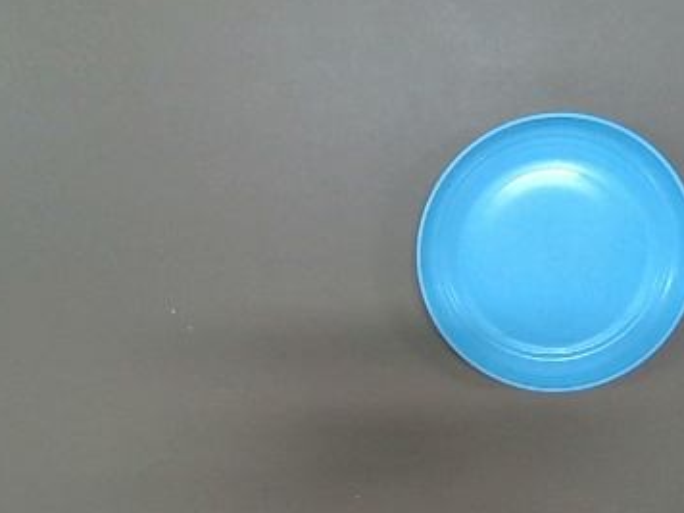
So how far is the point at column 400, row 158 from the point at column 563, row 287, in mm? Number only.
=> 151
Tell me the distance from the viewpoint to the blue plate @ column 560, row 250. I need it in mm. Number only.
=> 528
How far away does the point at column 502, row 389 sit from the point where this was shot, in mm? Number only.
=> 552
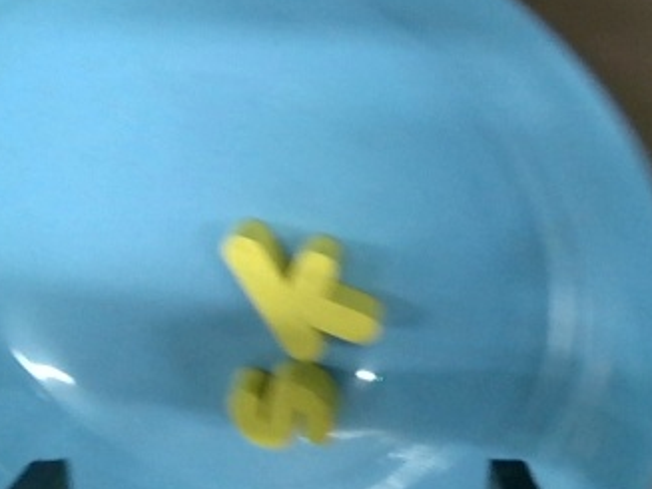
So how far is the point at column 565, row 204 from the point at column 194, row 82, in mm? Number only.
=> 75
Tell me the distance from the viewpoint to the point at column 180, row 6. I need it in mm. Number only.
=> 143
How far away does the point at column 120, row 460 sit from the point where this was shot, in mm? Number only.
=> 206
